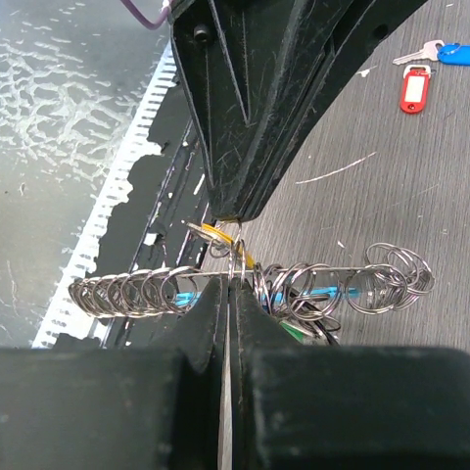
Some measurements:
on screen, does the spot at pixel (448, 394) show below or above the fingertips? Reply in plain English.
In the photo, the spot at pixel (448, 394) is below the fingertips.
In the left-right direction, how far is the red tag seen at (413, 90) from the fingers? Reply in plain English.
Close to 0.175 metres to the right.
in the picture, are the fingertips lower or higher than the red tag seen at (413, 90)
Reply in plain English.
In the picture, the fingertips appear lower than the red tag seen at (413, 90).
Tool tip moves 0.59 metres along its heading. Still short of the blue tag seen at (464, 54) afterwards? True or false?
False.
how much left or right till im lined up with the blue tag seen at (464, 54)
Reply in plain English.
0.229 metres to the right.
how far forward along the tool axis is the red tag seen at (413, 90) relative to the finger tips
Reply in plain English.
0.265 metres more.
